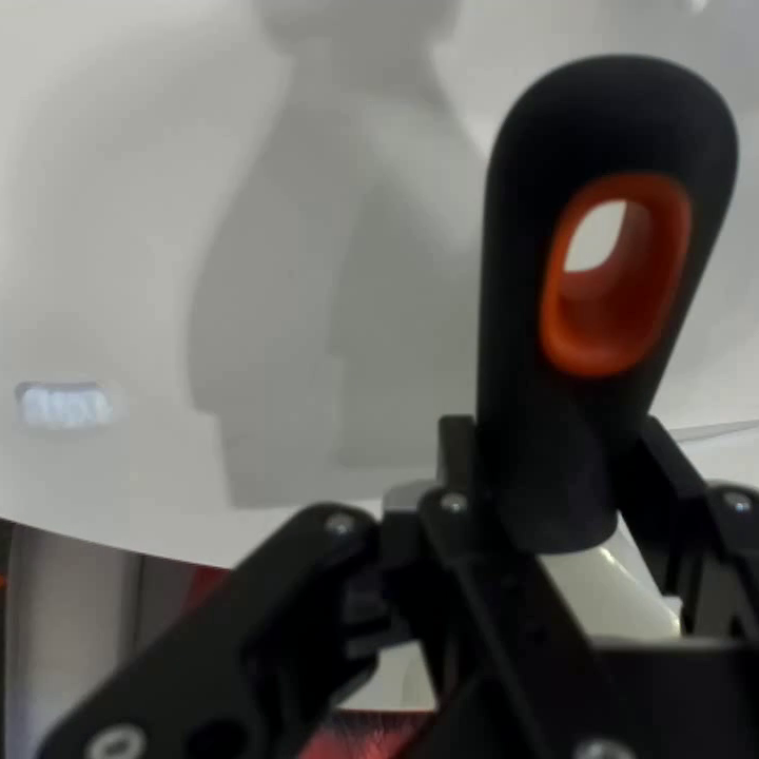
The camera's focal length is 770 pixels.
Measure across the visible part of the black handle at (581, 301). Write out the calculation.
True size: about 3.4 cm
Opposite edges: (482, 268), (677, 333)
Apparent size = sqrt((677 - 482)^2 + (333 - 268)^2) = 206 px
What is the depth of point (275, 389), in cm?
30.7
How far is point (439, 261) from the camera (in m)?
0.270
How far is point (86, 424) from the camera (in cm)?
30.9
